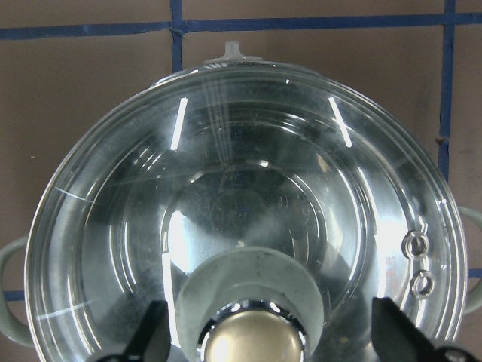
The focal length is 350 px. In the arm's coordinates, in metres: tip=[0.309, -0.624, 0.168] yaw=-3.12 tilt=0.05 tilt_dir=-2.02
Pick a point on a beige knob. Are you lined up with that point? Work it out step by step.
Beige knob: pixel (253, 335)
Going straight down, the gripper lands at: (268, 307)
Error right in the picture: about -0.008 m
Error up in the picture: about -0.001 m
Picture right, in the arm's axes = (cos(yaw), sin(yaw)) = (cos(-3.12), sin(-3.12)) = (-1.000, -0.022)
Picture up, in the arm's axes = (-sin(yaw), cos(yaw)) = (0.022, -1.000)
Move = error right * picture right + error up * picture up = -0.008 * (-1.000, -0.022) + (-0.001) * (0.022, -1.000) = (0.008, 0.001) m
Goal = tip + move = (0.309, -0.624) + (0.008, 0.001) = (0.317, -0.623) m
Distance to move = sqrt(0.008^2 + 0.001^2) = 0.008 m
Lined up (within 0.02 m)? 0.008 < 0.02, so yes
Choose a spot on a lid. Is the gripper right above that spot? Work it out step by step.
Lid: pixel (358, 210)
Going straight down, the gripper lands at: (268, 307)
Error right in the picture: about 0.068 m
Error up in the picture: about 0.032 m
Picture right, in the arm's axes = (cos(yaw), sin(yaw)) = (cos(-3.12), sin(-3.12)) = (-1.000, -0.022)
Picture up, in the arm's axes = (-sin(yaw), cos(yaw)) = (0.022, -1.000)
Move = error right * picture right + error up * picture up = 0.068 * (-1.000, -0.022) + 0.032 * (0.022, -1.000) = (-0.067, -0.033) m
Goal = tip + move = (0.309, -0.624) + (-0.067, -0.033) = (0.242, -0.657) m
Distance to move = sqrt((-0.067)^2 + (-0.033)^2) = 0.075 m
Lined up (within 0.02 m)? 0.075 >= 0.02, so no
